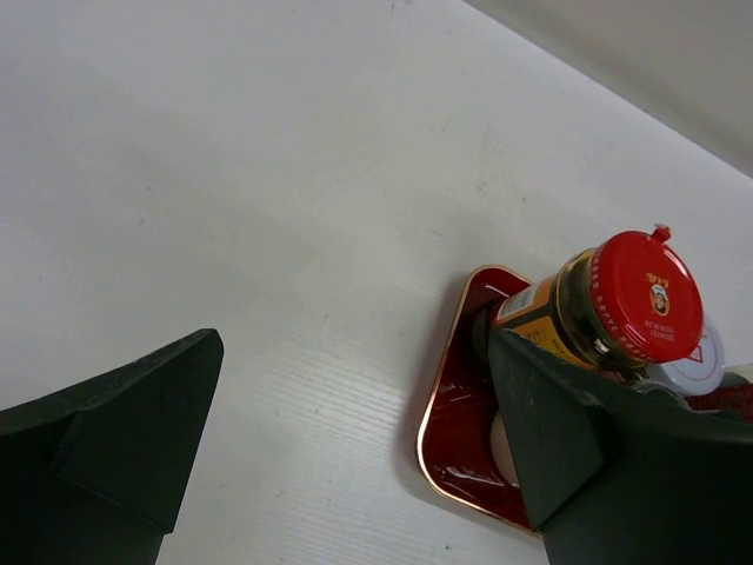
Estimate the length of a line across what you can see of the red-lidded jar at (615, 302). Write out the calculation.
True size ≈ 12.7 cm
Opposite edges: (473, 333), (696, 286)
Apparent size = √((696 − 473)² + (333 − 286)²) = 228 px
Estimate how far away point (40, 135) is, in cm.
28.0
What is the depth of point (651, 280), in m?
0.218
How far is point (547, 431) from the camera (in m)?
0.102
